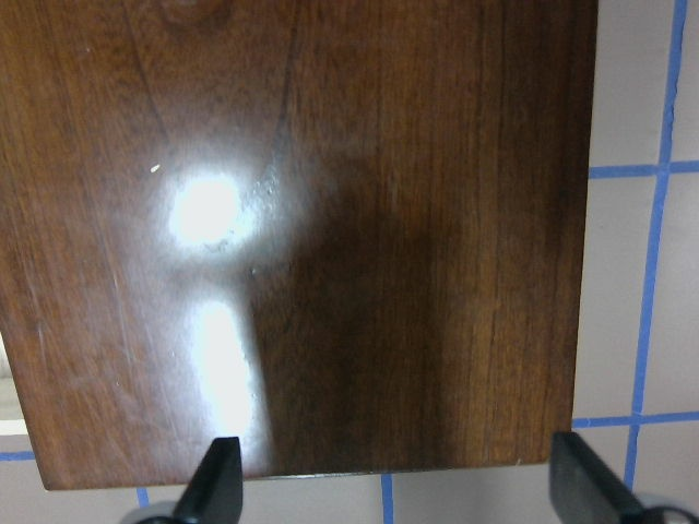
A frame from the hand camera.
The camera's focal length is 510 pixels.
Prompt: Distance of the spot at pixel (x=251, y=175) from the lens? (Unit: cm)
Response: 20.9

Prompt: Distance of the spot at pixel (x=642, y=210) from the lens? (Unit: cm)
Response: 43.2

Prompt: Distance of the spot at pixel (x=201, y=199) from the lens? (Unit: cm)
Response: 21.1

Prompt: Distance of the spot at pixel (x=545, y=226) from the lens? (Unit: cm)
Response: 21.7

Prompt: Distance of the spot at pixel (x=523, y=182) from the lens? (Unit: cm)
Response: 21.2

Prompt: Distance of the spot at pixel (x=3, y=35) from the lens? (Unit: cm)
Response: 19.3

